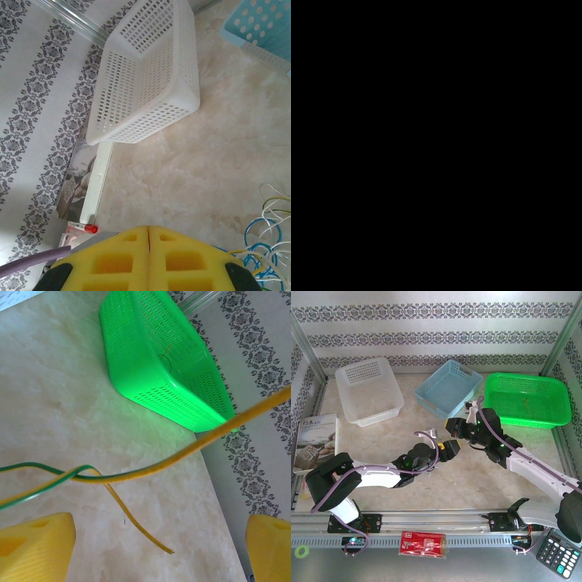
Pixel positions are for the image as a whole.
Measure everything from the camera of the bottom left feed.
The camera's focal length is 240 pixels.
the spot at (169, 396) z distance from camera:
371 millimetres
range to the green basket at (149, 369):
307 millimetres
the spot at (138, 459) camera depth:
352 millimetres
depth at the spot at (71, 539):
94 millimetres
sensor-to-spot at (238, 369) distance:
609 millimetres
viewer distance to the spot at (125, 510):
279 millimetres
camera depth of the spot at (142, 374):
323 millimetres
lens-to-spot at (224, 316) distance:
639 millimetres
